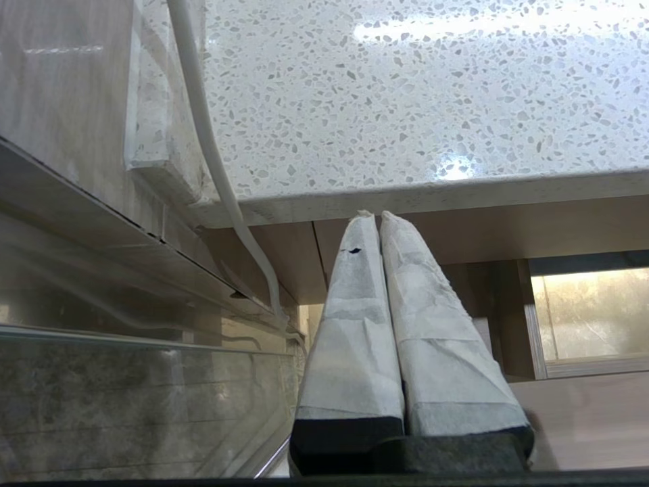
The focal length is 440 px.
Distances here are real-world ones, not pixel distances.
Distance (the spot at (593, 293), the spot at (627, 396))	6.0 in
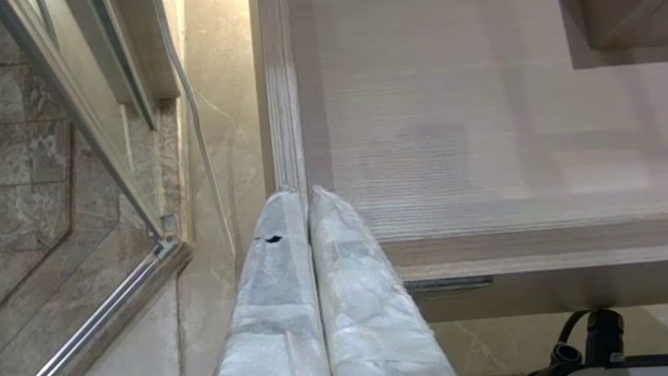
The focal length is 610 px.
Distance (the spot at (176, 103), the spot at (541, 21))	12.7 in
